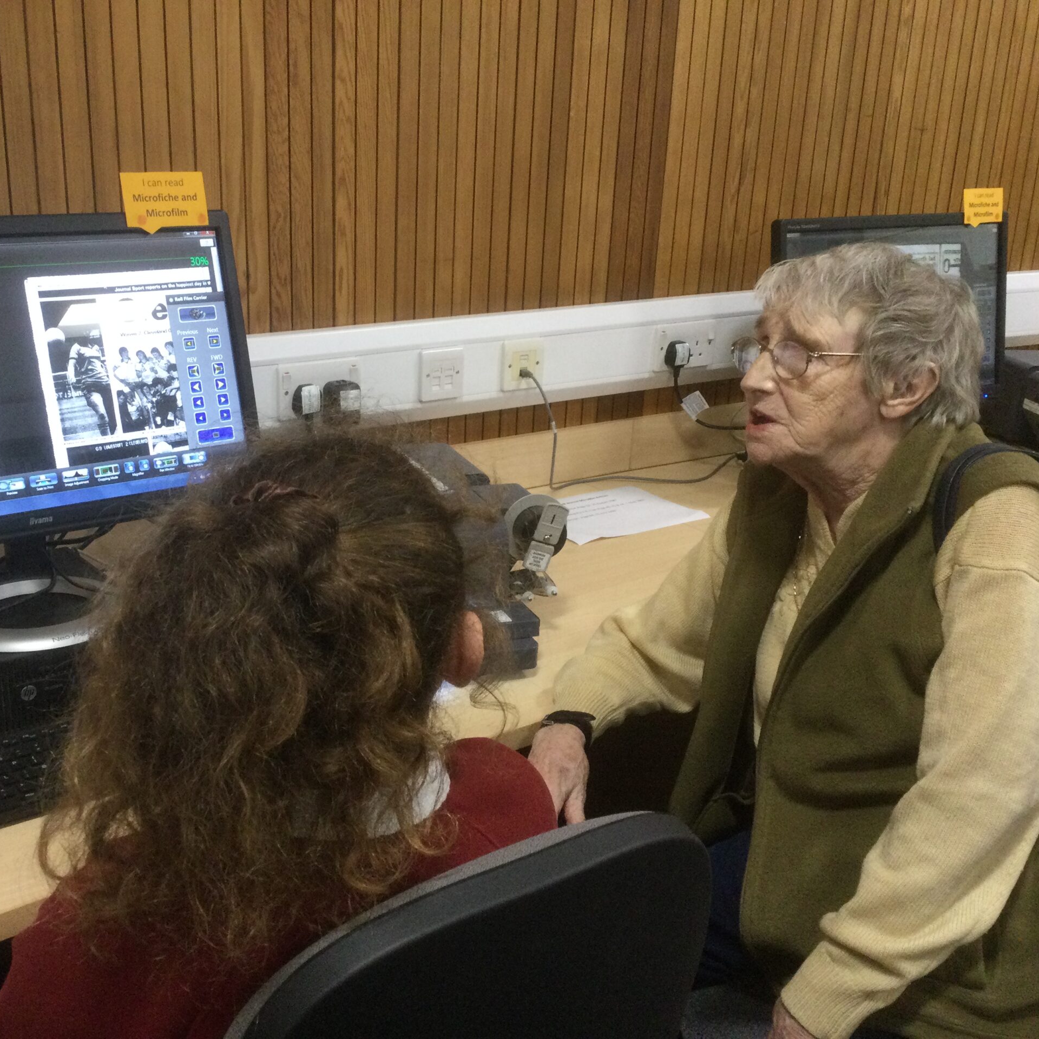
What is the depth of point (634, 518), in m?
2.057
